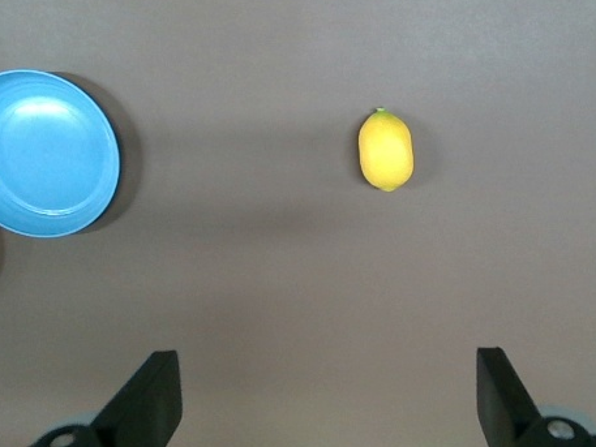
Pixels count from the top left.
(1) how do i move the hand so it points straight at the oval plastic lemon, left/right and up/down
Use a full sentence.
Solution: In the wrist camera view, aligning the jaws with the oval plastic lemon takes a move of 3.6 cm to the right and 4.9 cm up.
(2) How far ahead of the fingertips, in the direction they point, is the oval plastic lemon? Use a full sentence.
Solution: The fingertips would draw level with the oval plastic lemon after a forward move of 38.0 cm.
